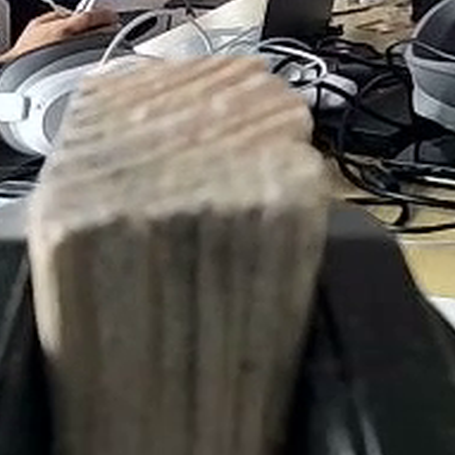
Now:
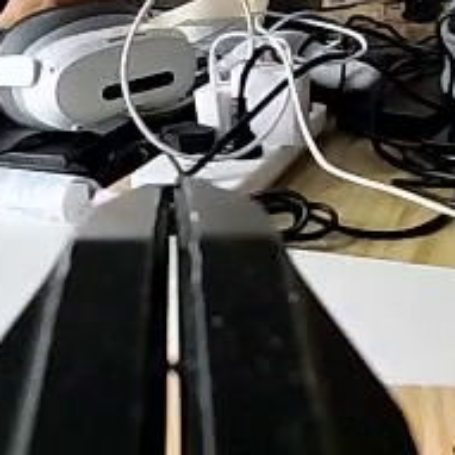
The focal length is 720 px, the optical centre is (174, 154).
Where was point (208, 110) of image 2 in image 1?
hidden
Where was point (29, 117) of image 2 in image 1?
[25, 146]
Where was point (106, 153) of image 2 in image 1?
hidden
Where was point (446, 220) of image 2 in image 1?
hidden
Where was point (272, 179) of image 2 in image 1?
hidden
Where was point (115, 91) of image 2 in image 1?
hidden
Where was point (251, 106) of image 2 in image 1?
hidden
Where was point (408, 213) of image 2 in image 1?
hidden
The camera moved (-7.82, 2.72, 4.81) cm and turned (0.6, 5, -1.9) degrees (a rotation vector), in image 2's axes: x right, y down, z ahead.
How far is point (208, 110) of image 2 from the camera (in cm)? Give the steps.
Same point in image 1: hidden, so can't triangulate
Depth by eye ≈ 59.0 cm
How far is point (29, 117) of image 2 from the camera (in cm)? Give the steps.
Same point in image 1: (25, 146)
Lens distortion: small
With the camera's turn undone = (25, 146) rotated by (-0.6, -5, 1.9) degrees = (-42, 147)
Parallax in x = -42 - 29 = -71 px
Pixels from centre = -42 - 174 = -216 px
Depth = (focal length * move right - pixels from centre * move ahead) / parallax = (720 * (-7.82) - (-216) * 4.81) / (-71) = (-5630.4 - (-1038.96)) / (-71) = -4591.44 / (-71) = 64.7 cm
